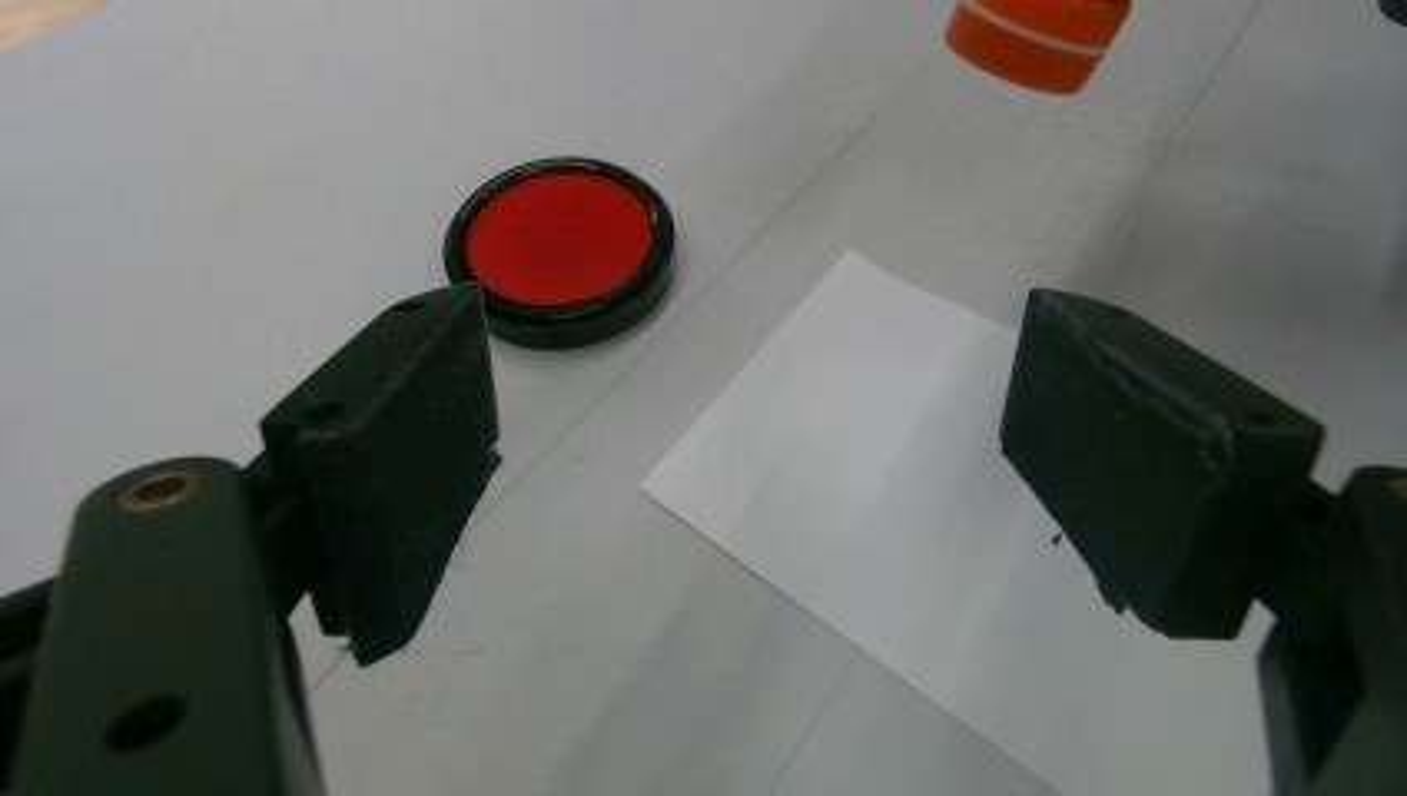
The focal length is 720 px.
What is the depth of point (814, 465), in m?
0.186
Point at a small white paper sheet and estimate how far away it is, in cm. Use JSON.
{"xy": [837, 472], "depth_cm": 18.6}
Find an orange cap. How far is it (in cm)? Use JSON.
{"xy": [1033, 41], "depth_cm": 11.6}
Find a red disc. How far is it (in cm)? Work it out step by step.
Position in the image: (559, 240)
Edges: (466, 238), (652, 238)
Apparent span = 652 - 466 = 186 px
Physical span ≈ 5.5 cm
Depth = focal length × physical span / apparent span = 720 × 5.5 / 186 = 21.3 cm
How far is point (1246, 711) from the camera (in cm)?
15.5
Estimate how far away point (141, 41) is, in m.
0.288
